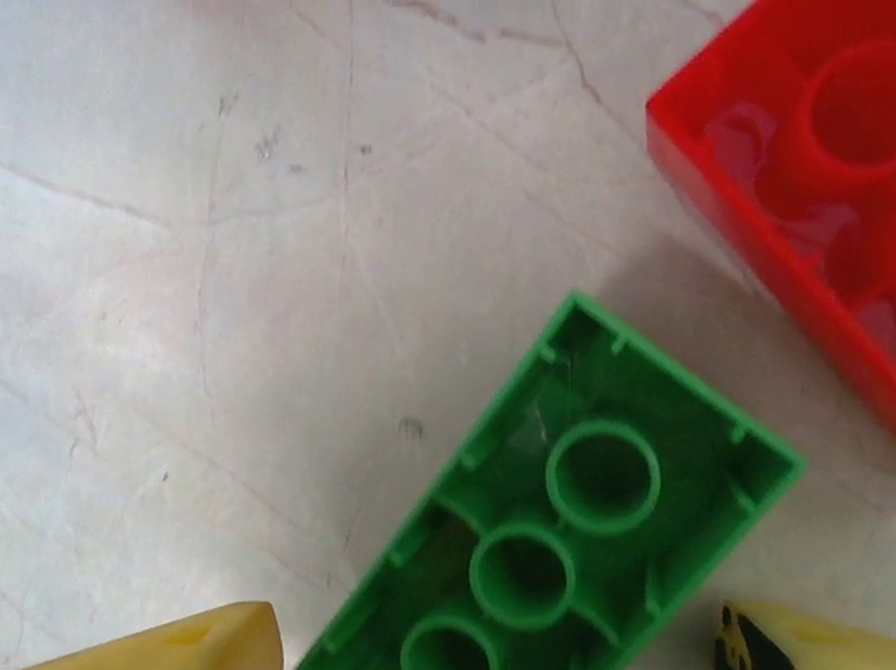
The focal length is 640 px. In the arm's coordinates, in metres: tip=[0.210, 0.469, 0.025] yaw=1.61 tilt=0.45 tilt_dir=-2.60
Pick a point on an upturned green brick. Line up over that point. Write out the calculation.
Upturned green brick: at (544, 538)
Where the gripper would land: (497, 634)
Error right in the picture ≈ 0.008 m
Error up in the picture ≈ 0.018 m
Picture right, in the arm's axes = (cos(yaw), sin(yaw)) = (cos(1.61), sin(1.61)) = (-0.039, 0.999)
Picture up, in the arm's axes = (-sin(yaw), cos(yaw)) = (-0.999, -0.039)
Move = error right × picture right + error up × picture up = 0.008 × (-0.039, 0.999) + 0.018 × (-0.999, -0.039) = (-0.018, 0.007) m
Goal = tip + move = (0.210, 0.469) + (-0.018, 0.007) = (0.192, 0.476) m
Length of the move = √((-0.018)² + 0.007²) = 0.019 m
Lined up to begin with (within 0.02 m)? 0.019 < 0.02, so yes
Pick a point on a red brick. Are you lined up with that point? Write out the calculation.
Red brick: at (887, 212)
Where the gripper would land: (497, 634)
Error right in the picture ≈ 0.046 m
Error up in the picture ≈ 0.056 m
Picture right, in the arm's axes = (cos(yaw), sin(yaw)) = (cos(1.61), sin(1.61)) = (-0.039, 0.999)
Picture up, in the arm's axes = (-sin(yaw), cos(yaw)) = (-0.999, -0.039)
Move = error right × picture right + error up × picture up = 0.046 × (-0.039, 0.999) + 0.056 × (-0.999, -0.039) = (-0.058, 0.044) m
Goal = tip + move = (0.210, 0.469) + (-0.058, 0.044) = (0.152, 0.513) m
Length of the move = √((-0.058)² + 0.044²) = 0.073 m
Lined up (within 0.02 m)? 0.073 ≥ 0.02, so no
